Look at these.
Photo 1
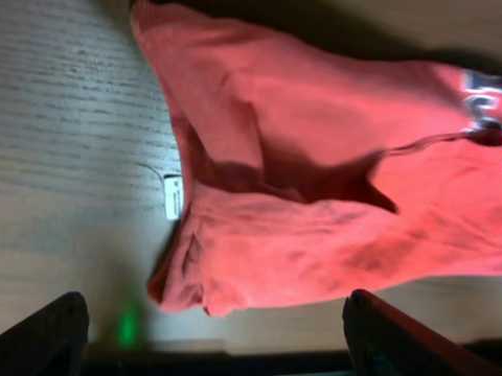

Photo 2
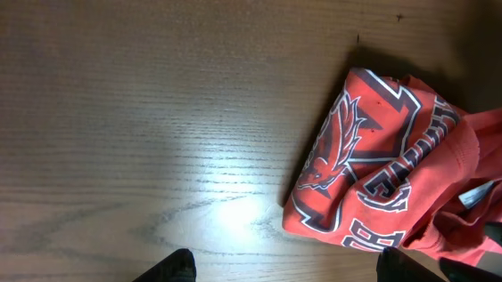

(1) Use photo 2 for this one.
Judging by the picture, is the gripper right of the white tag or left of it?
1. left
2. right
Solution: 1.
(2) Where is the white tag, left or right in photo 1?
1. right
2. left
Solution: 2.
